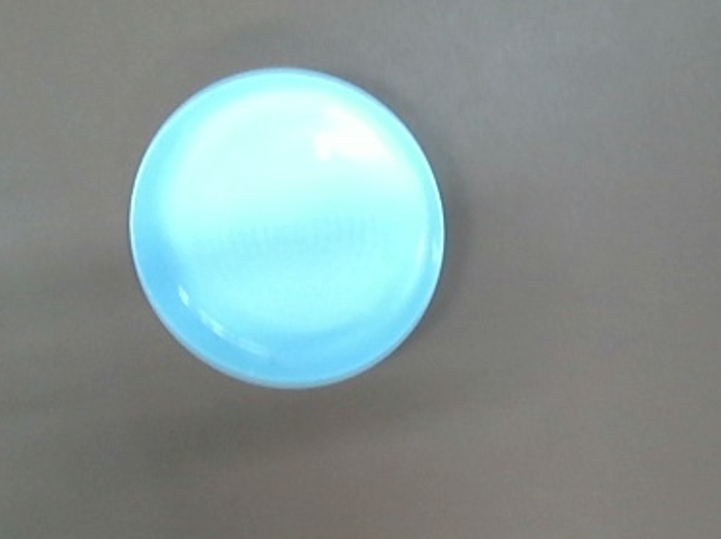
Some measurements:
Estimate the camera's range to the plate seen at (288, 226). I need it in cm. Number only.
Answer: 46.6
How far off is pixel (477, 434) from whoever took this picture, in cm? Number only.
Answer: 48.2
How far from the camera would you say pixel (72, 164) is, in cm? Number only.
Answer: 46.6
